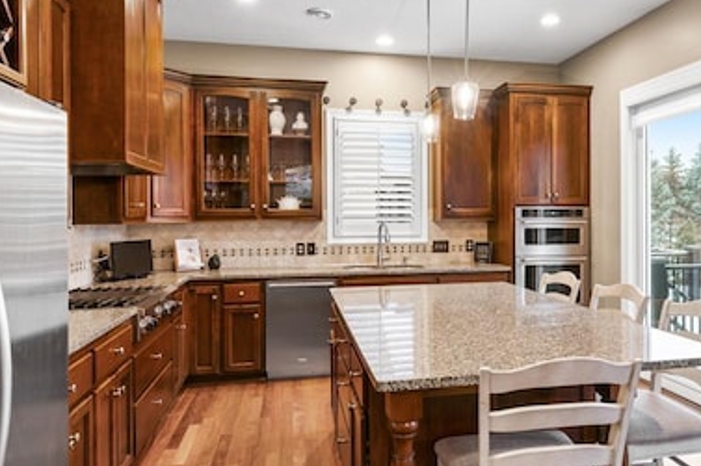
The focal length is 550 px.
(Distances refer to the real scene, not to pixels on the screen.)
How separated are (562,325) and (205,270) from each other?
3547 millimetres

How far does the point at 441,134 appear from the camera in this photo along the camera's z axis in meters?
5.05

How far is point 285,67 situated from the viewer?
5191mm

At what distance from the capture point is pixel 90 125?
2.80 meters

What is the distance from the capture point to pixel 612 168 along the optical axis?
4.50 metres

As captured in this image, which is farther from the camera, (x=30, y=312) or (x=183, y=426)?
(x=183, y=426)

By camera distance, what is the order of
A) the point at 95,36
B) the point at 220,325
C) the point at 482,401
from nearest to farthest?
the point at 482,401
the point at 95,36
the point at 220,325

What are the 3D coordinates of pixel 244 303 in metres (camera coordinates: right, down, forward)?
(-0.82, 0.56, 4.64)

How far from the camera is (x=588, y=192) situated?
481 centimetres

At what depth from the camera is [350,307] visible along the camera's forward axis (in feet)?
9.01

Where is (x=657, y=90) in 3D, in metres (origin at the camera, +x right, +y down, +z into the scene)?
(2.29, -1.07, 3.82)

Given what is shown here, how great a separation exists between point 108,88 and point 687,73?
3552 millimetres

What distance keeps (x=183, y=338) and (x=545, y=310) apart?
2.84m

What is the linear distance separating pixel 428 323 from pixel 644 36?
126 inches

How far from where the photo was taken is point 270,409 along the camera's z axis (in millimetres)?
4021

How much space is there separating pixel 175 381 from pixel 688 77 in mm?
4127

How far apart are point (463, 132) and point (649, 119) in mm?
1638

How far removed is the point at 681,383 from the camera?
3853mm

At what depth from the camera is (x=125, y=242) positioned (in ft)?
14.6

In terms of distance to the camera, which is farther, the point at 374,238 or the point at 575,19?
the point at 374,238

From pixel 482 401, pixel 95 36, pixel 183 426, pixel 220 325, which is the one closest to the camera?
pixel 482 401

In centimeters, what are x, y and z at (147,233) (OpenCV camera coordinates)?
(-173, -1, 510)
